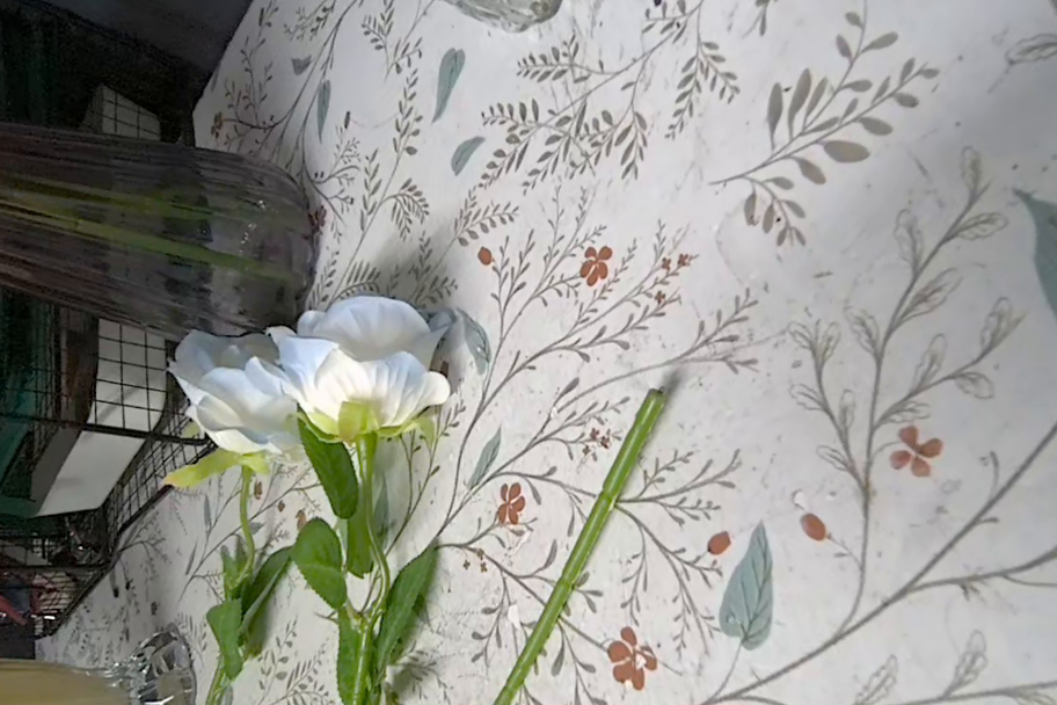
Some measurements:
teleop here, will the large bluish-white rose near <356, 351> fit between the pads at 0.03 meters open? (yes/no) No.
distance camera the green flower stem near <650, 409> 0.246 meters.
